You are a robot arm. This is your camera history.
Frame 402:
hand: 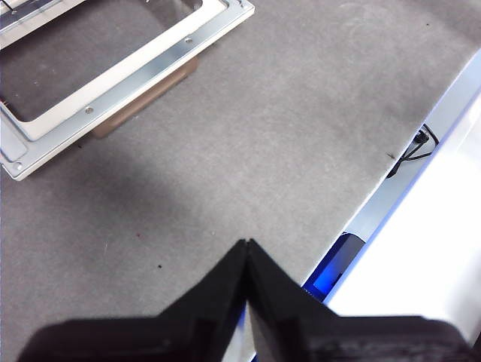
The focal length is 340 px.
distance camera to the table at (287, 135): 0.376 metres.
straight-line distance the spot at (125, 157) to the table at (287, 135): 0.173 metres.
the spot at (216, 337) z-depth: 0.073 metres.
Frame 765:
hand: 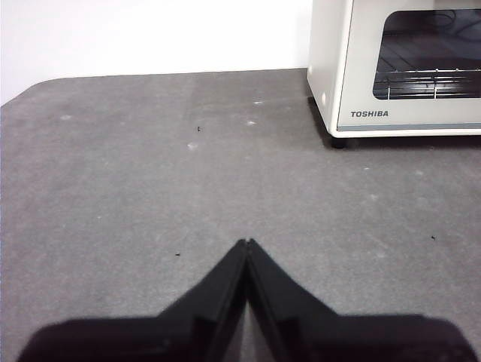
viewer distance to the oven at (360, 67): 0.353 metres.
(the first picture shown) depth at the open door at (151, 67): 0.336 metres.
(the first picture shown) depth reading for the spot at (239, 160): 0.362 metres.
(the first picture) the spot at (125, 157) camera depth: 0.352 metres.
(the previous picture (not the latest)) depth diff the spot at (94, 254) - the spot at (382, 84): -0.092 metres.
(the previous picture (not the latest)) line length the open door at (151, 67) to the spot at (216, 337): 0.312 metres.
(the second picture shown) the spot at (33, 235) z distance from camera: 0.309 metres.
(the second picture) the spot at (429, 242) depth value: 0.287 metres.
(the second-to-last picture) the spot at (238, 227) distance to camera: 0.338 metres.
